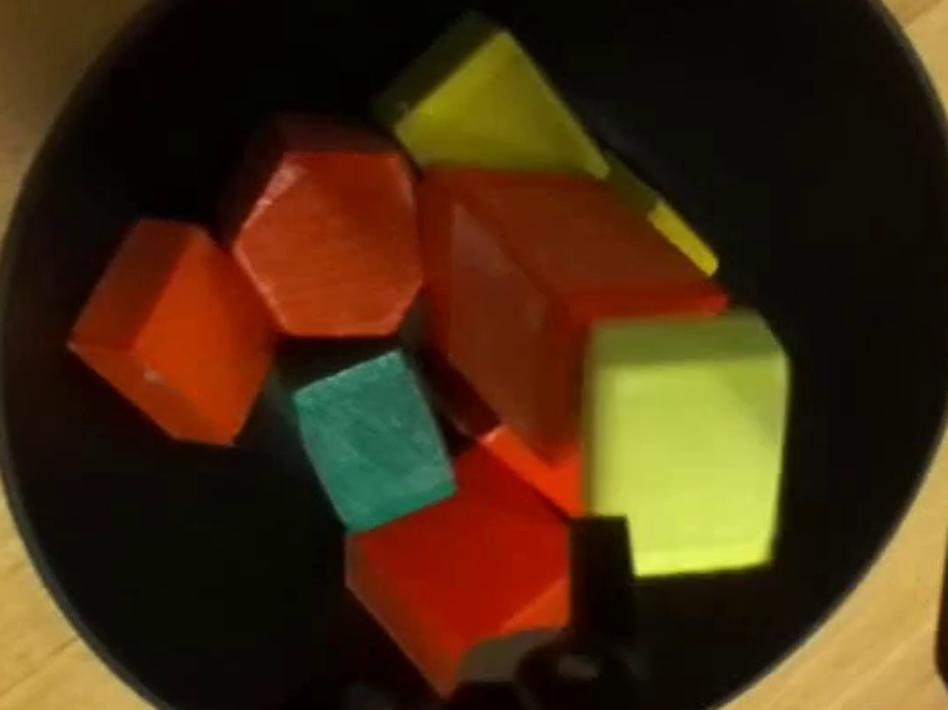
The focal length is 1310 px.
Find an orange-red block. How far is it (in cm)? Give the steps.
Location: (187, 334)
Endpoints: (108, 268), (256, 392)
Span in the image = sqrt((256 - 108)^2 + (392 - 268)^2) = 193 px
Real span ≈ 3.4 cm
Distance = focal length * real span / span in the image = 1310 * 3.4 / 193 = 23.1 cm
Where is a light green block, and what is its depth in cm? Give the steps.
Location: (687, 454)
Endpoints: (685, 316), (685, 574)
Span in the image = 574 - 316 = 258 px
Real span ≈ 4.0 cm
Distance = focal length * real span / span in the image = 1310 * 4.0 / 258 = 20.3 cm
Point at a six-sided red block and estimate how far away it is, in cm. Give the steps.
Location: (328, 244)
Endpoints: (327, 124), (327, 337)
Span in the image = 337 - 124 = 213 px
Real span ≈ 3.9 cm
Distance = focal length * real span / span in the image = 1310 * 3.9 / 213 = 24.0 cm
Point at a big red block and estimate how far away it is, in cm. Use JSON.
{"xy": [509, 325], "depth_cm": 21.7}
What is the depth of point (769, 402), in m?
0.197
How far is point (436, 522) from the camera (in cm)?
25.9
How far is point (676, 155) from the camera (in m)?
0.270
